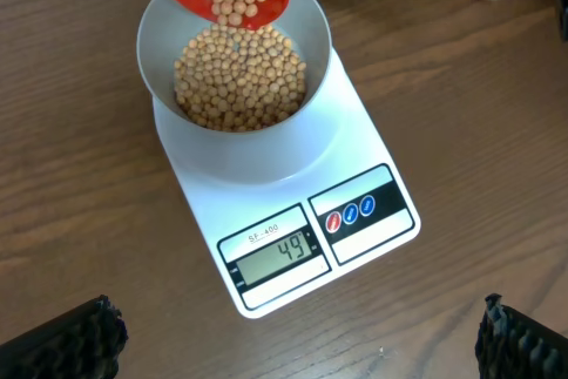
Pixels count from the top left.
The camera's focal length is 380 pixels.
Q: How far does the white scale near 290,234 sit to either side of the jaws in millimetres?
A: Left 9 mm.
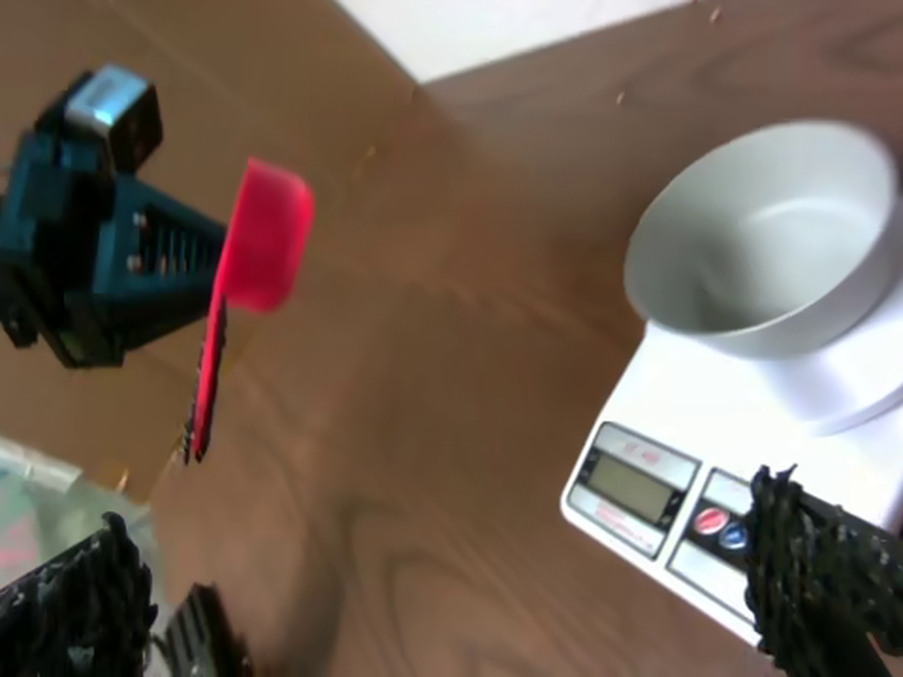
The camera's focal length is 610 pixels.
Q: How far does the pale bowl near 770,224 sit to either side of the jaws in millimetres?
A: Right 183 mm.
